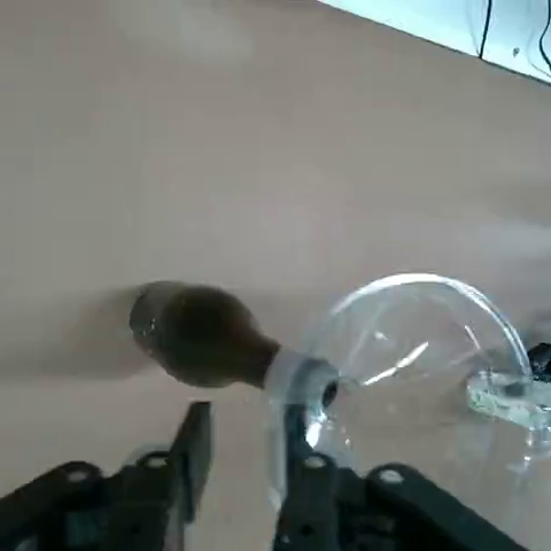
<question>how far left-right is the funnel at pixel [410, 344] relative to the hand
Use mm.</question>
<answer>Just about 91 mm to the right.</answer>
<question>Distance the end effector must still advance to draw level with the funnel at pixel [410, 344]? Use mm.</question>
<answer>Around 125 mm forward.</answer>
